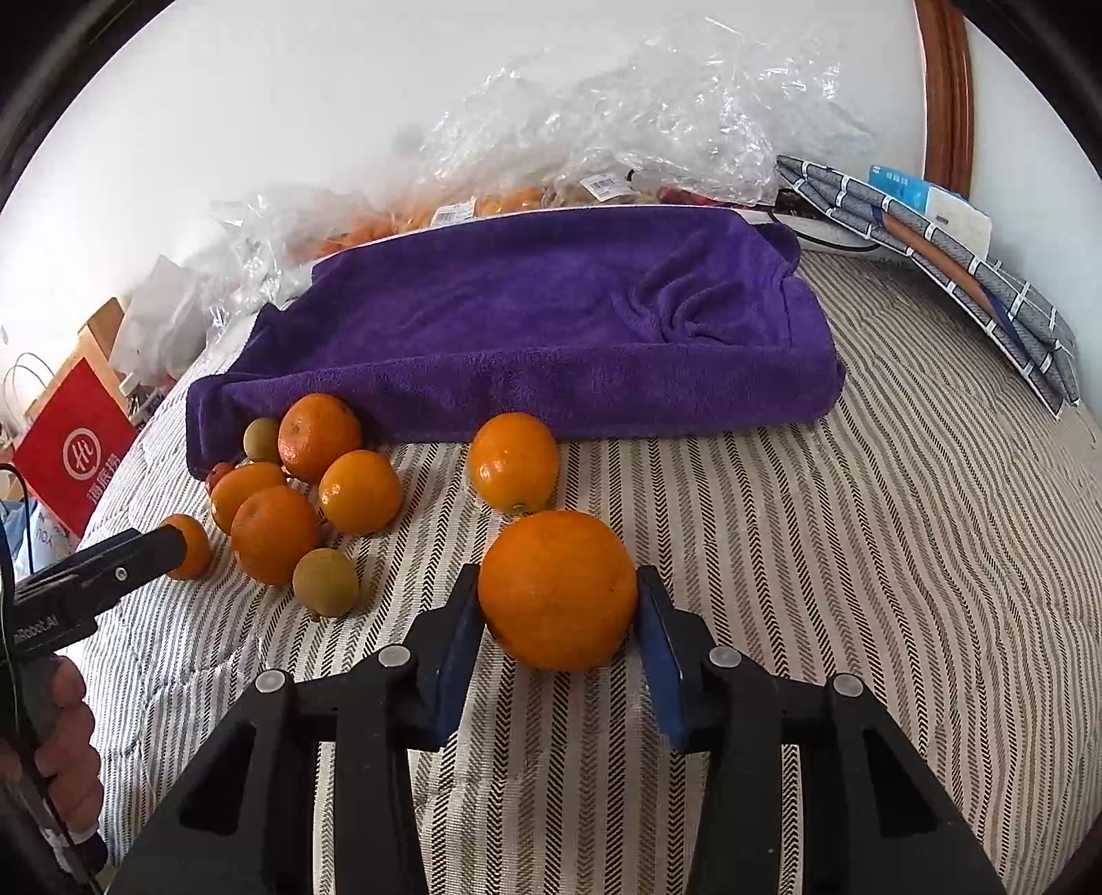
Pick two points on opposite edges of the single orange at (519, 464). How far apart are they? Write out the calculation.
Physical size ≈ 3.2 cm
Endpoints: (465, 464), (559, 464)
Size in pixels = 559 - 465 = 94 px
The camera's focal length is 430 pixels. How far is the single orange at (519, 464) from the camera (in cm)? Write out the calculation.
Depth = focal length * physical size / size in pixels = 430 * 3.2 / 94 = 14.6 cm
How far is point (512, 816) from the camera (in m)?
0.085
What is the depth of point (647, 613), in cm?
9.8
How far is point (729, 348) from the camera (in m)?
0.140
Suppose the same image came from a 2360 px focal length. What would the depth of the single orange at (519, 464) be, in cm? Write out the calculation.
Depth = focal length * physical size / size in pixels = 2360 * 3.2 / 94 = 80.3 cm
